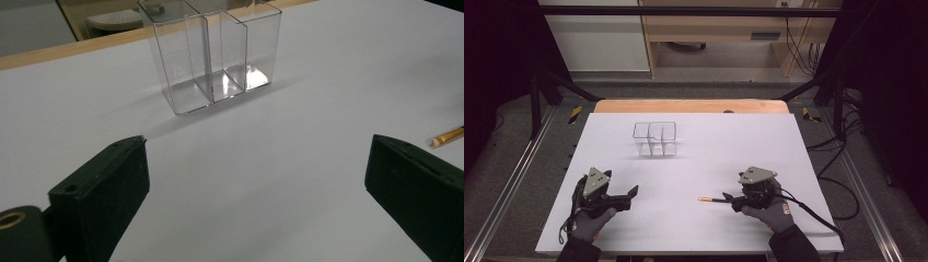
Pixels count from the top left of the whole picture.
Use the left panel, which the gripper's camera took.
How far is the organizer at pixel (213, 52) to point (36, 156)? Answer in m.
0.194 metres or so.
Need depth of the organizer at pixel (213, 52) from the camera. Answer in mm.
The organizer at pixel (213, 52) sits about 226 millimetres away.
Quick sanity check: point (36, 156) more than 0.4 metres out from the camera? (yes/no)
no
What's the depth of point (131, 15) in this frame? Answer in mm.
About 1644 millimetres.
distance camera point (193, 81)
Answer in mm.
It's roughly 237 millimetres from the lens.
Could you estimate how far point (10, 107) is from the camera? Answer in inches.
10.7 inches.
